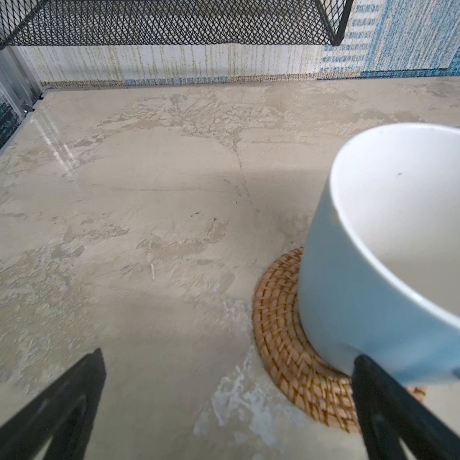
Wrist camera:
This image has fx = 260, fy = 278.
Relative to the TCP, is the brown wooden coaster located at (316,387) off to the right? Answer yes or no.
Yes

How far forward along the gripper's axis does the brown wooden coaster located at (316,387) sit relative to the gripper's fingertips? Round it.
1 in

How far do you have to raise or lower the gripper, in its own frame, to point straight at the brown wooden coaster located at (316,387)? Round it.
Down by 2 in

